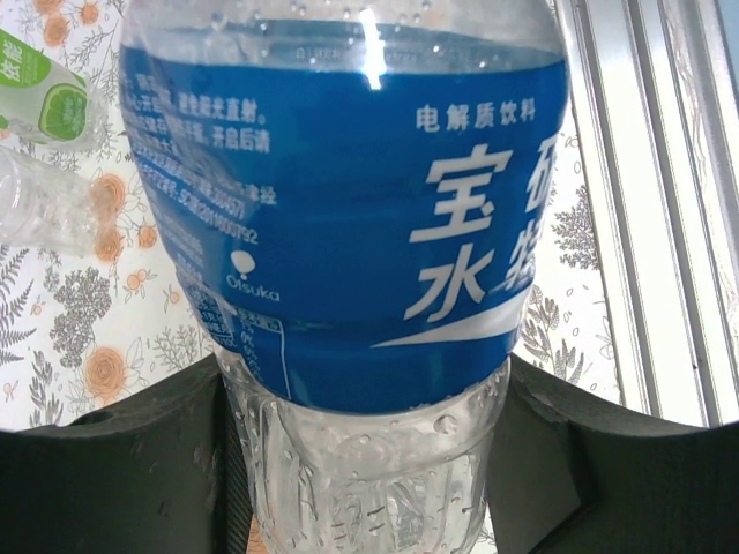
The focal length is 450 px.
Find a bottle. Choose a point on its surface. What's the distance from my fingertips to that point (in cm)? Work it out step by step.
Where the fingertips would meet: at (368, 335), depth ≈ 14.9 cm
Bottle: at (52, 109), depth ≈ 34.0 cm
Forward = object depth - fingertip depth = 34.0 - 14.9 = 19.1 cm
Right of the fingertips ≈ -23.9 cm
Down from the fingertips ≈ -14.7 cm
Distance = √(forward² + right² + down²) = √(19.1² + (-23.9)² + (-14.7)²) = 33.9 cm
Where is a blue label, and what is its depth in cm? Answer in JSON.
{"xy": [350, 216], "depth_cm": 5.6}
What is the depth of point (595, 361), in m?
0.278
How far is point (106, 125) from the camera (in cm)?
39.1
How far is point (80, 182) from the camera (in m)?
0.384
